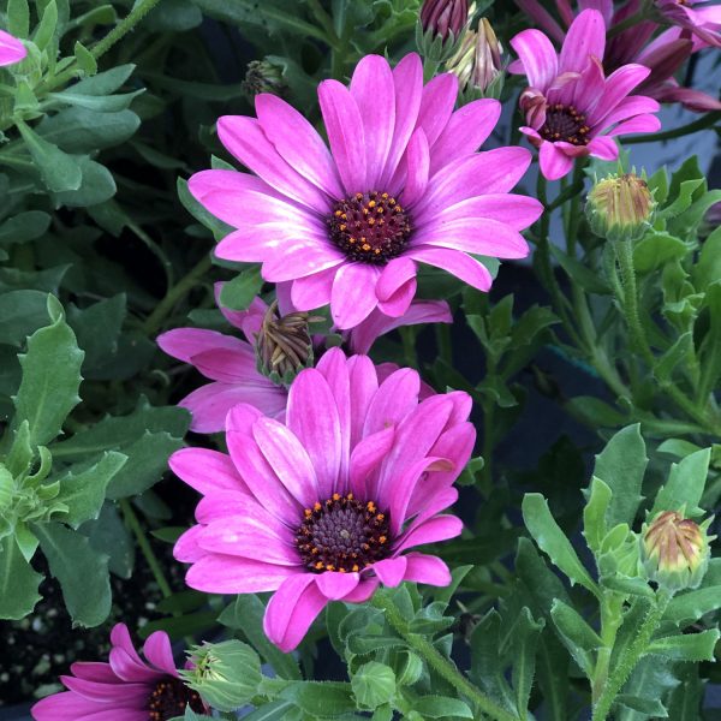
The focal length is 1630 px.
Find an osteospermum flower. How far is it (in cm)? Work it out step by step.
Pixel: (368, 191)
Opposite edges: (202, 203), (524, 172)
Span in pixels = √((524 − 202)² + (203 − 172)²) = 323 px
Real span ≈ 5.5 cm
Distance from the camera = focal length × real span / span in pixels = 1630 × 5.5 / 323 = 27.8 cm
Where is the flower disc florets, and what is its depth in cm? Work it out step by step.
Pixel: (343, 535)
Opposite edges: (296, 542), (389, 528)
Span in pixels = √((389 − 296)² + (542 − 528)²) = 94 px
Real span ≈ 1.6 cm
Distance from the camera = focal length × real span / span in pixels = 1630 × 1.6 / 94 = 27.7 cm
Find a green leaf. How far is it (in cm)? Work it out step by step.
Pixel: (49, 377)
Opposite edges: (39, 445), (59, 303)
Span in pixels = √((59 − 39)² + (445 − 303)²) = 143 px
Real span ≈ 2.5 cm
Distance from the camera = focal length × real span / span in pixels = 1630 × 2.5 / 143 = 28.5 cm
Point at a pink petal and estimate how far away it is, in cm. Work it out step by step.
Pixel: (375, 112)
Opposite edges: (373, 55), (376, 186)
Span in pixels = √((376 − 373)² + (186 − 55)²) = 131 px
Real span ≈ 2.2 cm
Distance from the camera = focal length × real span / span in pixels = 1630 × 2.2 / 131 = 27.4 cm
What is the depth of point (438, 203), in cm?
27.9
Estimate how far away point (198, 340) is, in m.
0.307
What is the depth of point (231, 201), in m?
0.263
